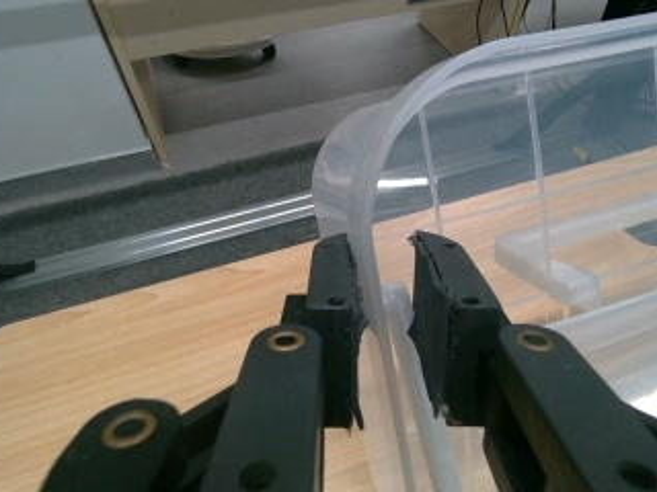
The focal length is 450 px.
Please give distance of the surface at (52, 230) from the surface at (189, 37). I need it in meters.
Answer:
0.639
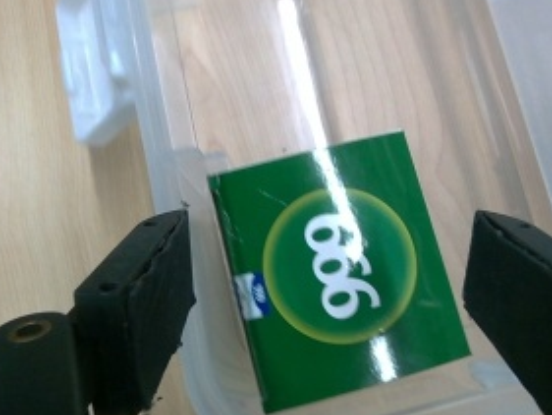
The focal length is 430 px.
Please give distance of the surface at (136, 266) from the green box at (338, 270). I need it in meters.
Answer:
0.089
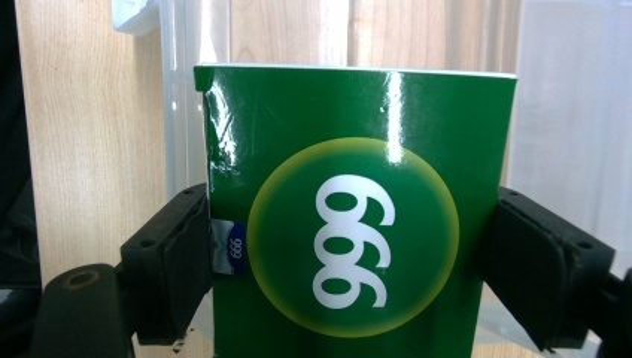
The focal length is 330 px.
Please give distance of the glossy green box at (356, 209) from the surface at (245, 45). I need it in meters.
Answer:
0.160
